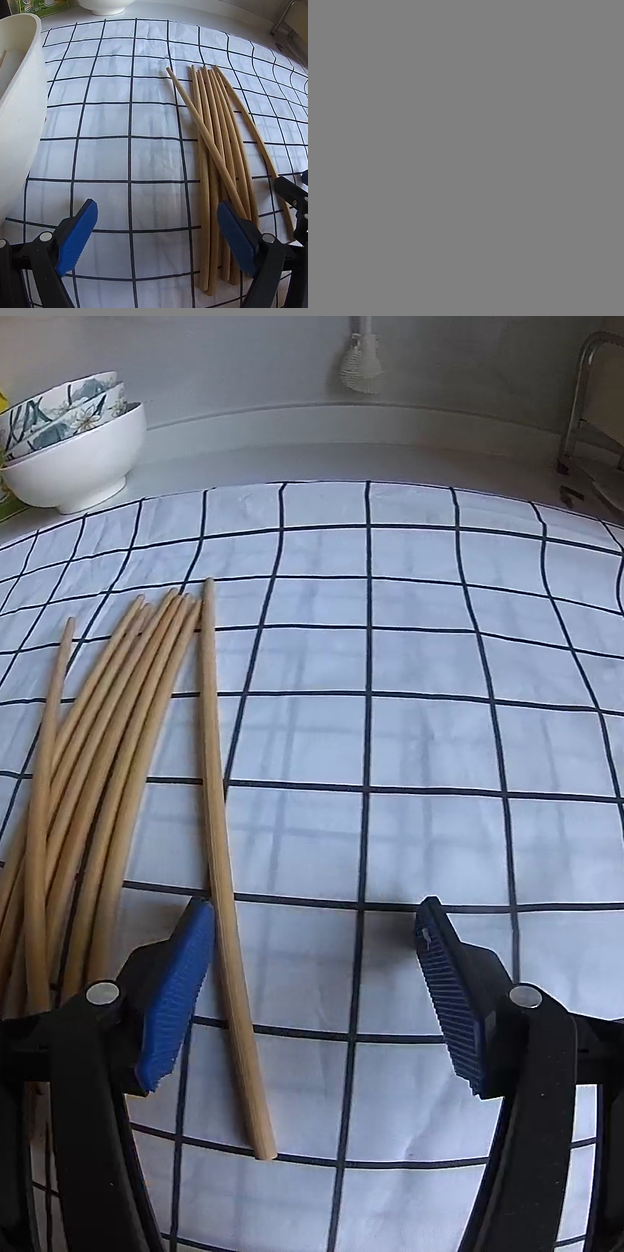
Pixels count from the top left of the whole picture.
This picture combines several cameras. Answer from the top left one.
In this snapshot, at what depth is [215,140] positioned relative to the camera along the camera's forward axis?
0.161m

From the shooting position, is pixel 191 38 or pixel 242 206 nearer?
pixel 242 206

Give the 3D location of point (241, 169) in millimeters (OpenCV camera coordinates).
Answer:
(81, 14, 149)

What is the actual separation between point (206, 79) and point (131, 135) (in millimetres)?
117

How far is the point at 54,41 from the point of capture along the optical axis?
19.3 centimetres

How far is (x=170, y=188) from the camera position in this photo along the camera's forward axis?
14.0 cm

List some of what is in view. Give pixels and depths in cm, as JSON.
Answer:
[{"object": "checked cloth", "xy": [111, 122], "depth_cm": 15.6}, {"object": "white tub", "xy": [14, 122], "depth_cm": 8.0}]

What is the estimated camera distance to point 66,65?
0.594 feet

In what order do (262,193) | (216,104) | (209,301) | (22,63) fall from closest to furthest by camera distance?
1. (22,63)
2. (209,301)
3. (262,193)
4. (216,104)

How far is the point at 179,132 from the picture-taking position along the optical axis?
162 mm

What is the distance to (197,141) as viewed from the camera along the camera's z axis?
16.1 centimetres

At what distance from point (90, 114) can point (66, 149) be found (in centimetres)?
4.1

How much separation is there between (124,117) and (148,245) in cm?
11.2

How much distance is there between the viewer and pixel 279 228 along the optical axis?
13.6 cm

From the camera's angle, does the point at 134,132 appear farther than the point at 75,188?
Yes

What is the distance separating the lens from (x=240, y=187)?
14.5cm

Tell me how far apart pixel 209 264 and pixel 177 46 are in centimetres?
26.0

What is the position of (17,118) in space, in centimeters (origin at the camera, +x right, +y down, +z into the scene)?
(-8.4, -2.2, 8.2)
